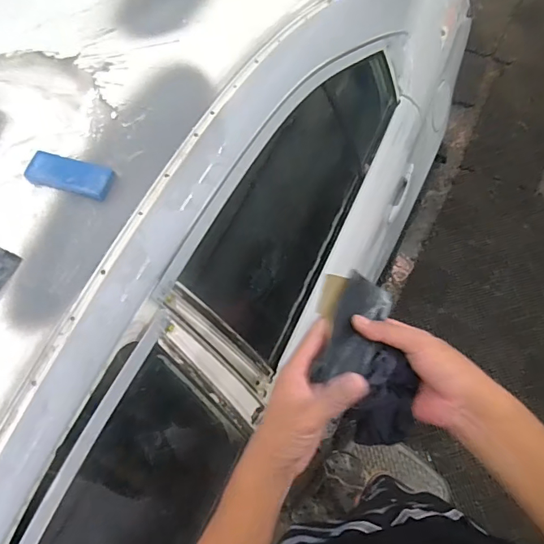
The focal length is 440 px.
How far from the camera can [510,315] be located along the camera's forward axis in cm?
187.9

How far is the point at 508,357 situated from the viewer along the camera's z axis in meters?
1.843

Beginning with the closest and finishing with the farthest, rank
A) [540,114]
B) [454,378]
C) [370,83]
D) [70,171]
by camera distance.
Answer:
[454,378]
[70,171]
[370,83]
[540,114]

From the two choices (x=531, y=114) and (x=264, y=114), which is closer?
(x=264, y=114)

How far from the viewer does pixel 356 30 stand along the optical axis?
40.26 inches

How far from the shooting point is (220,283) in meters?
1.375

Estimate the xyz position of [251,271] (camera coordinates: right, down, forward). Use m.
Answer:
(-0.065, -0.001, 1.372)

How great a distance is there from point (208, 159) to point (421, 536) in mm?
631

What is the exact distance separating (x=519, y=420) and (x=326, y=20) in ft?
2.940

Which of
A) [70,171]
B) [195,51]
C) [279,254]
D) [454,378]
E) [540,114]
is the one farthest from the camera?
[540,114]

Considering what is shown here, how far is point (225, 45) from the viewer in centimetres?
83.1

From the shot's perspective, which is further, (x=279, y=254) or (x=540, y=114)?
(x=540, y=114)

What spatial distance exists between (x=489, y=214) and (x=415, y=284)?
0.483m

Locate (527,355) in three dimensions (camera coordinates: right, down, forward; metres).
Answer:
(1.060, 0.345, 1.805)

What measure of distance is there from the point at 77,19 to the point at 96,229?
1.552ft

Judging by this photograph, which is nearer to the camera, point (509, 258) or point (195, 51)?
point (195, 51)

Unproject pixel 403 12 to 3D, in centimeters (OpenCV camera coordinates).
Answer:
(35.2, -69.5, 116.6)

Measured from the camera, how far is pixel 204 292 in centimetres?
136.0

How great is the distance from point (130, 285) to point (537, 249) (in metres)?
1.906

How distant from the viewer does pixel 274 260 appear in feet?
4.531

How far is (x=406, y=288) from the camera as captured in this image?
6.739 ft

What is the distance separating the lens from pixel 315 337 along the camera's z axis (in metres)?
0.412

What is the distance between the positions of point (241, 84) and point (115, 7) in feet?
1.041
